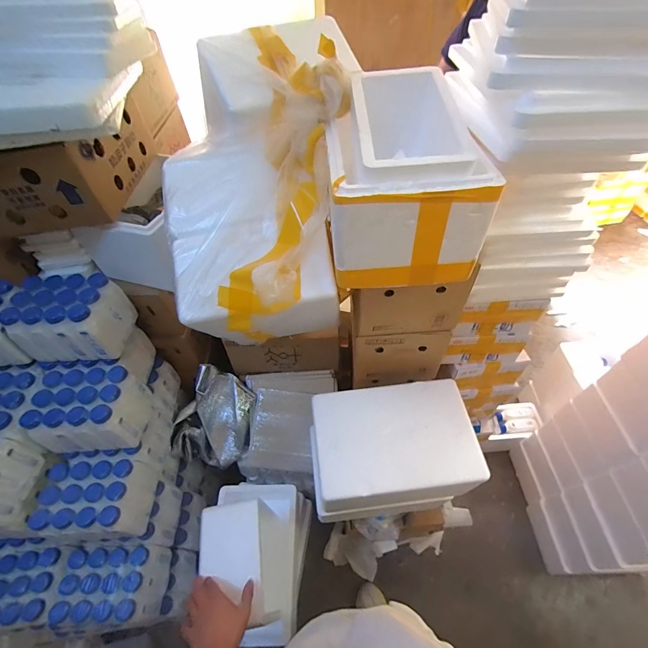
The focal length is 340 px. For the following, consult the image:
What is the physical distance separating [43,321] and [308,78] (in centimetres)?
70.1

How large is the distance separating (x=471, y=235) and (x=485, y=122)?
167 millimetres

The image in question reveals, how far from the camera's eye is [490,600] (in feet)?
3.896

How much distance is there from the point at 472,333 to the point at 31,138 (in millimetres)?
933

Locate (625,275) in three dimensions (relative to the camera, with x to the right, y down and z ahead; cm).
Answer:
(179.8, -29.0, 201.6)

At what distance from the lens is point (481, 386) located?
3.111ft

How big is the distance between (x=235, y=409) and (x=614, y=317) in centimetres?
199.6

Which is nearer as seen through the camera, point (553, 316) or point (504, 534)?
point (504, 534)

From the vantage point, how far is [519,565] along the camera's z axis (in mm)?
1237

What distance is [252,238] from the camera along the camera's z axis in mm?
598

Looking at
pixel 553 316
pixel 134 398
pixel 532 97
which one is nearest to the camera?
pixel 532 97

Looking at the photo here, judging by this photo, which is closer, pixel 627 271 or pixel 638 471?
pixel 638 471

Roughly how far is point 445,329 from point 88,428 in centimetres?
79.6

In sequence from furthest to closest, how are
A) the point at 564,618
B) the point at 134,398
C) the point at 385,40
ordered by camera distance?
the point at 385,40 > the point at 564,618 > the point at 134,398

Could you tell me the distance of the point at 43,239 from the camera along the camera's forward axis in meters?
0.813

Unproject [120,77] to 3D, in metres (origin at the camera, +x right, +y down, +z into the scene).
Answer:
(-0.398, -0.483, 0.662)

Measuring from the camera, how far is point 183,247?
609mm

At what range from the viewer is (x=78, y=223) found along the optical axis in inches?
29.45

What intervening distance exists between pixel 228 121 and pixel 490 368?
2.718ft

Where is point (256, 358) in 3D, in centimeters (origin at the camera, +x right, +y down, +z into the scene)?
(-21.0, 10.7, 105.0)

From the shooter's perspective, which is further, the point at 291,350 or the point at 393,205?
the point at 291,350

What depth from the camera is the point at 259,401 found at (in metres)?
1.091

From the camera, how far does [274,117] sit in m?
0.580
